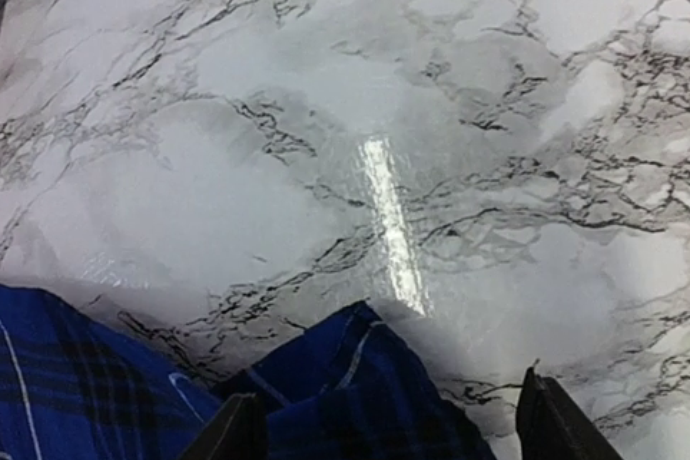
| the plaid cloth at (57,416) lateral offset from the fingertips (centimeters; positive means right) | -13.5 |
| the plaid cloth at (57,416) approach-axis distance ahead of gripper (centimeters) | 3.8 |
